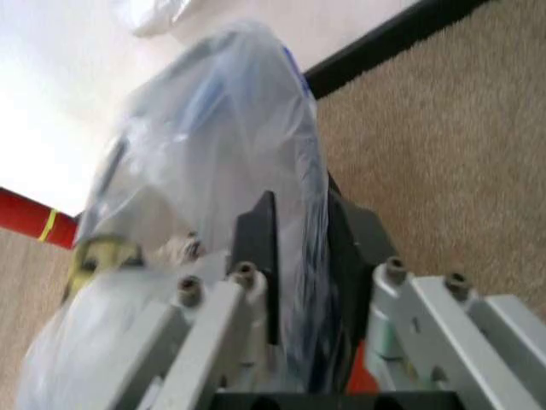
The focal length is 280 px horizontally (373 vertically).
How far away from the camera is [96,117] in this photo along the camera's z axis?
0.52m

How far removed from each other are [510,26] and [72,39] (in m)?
0.60

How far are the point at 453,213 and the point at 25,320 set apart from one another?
4.006ft

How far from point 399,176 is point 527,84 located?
157mm

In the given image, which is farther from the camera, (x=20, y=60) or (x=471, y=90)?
(x=20, y=60)

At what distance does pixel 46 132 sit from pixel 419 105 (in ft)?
2.24

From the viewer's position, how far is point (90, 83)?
46.4 centimetres

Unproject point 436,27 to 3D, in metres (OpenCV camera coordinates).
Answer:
(0.239, -0.193, 0.394)

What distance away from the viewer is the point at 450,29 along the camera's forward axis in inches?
15.31

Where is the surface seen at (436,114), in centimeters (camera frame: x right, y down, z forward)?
(22.4, -9.3, 37.1)

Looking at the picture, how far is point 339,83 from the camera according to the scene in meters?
0.46

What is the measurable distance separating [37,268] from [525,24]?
1.36 m

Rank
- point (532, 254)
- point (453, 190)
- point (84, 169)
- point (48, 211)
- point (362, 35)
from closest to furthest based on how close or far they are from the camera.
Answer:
point (532, 254) → point (453, 190) → point (362, 35) → point (84, 169) → point (48, 211)

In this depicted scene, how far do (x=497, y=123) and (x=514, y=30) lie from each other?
0.10 metres

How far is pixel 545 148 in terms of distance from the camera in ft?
0.98

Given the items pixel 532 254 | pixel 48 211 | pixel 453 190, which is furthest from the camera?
pixel 48 211

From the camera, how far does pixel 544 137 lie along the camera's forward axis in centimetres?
30.2

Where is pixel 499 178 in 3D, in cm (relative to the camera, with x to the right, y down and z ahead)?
(26.2, -2.5, 31.4)

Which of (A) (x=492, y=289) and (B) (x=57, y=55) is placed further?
(B) (x=57, y=55)

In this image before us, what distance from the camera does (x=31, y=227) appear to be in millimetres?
787

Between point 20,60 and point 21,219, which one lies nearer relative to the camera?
point 20,60

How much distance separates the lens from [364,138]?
418 millimetres

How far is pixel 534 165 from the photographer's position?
0.983ft
